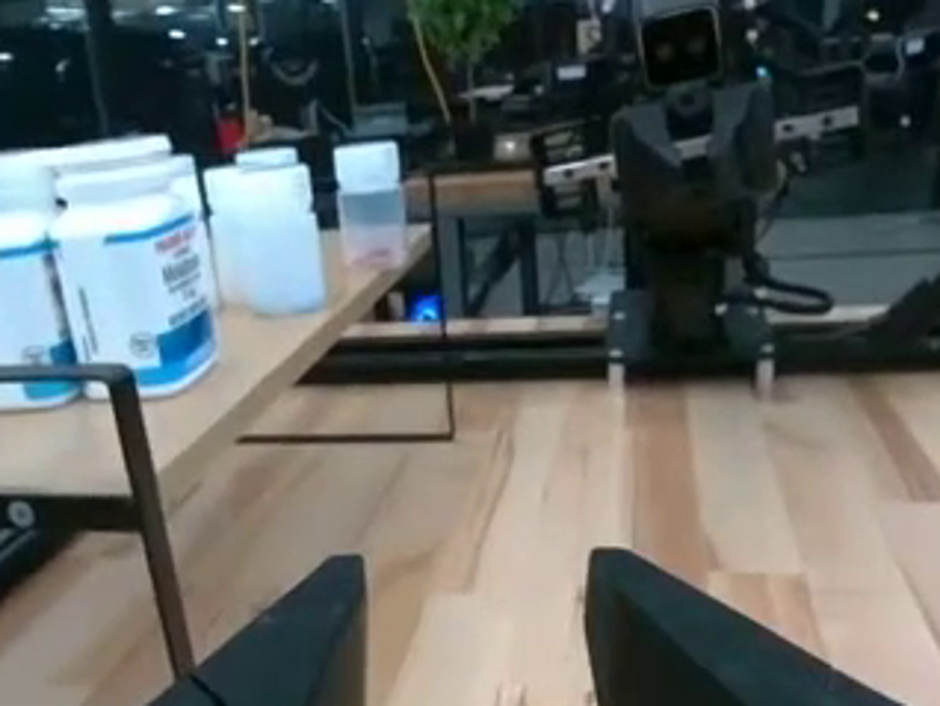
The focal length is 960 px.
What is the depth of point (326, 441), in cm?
67.2
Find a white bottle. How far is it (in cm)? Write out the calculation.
Position in the image: (143, 305)
Edges: (113, 168), (159, 394)
Span in the image = sqrt((159 - 113)^2 + (394 - 168)^2) = 231 px
Physical span: about 7.3 cm
Depth = focal length * physical span / span in the image = 960 * 7.3 / 231 = 30.3 cm
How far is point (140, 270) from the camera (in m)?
0.30
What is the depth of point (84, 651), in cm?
45.2
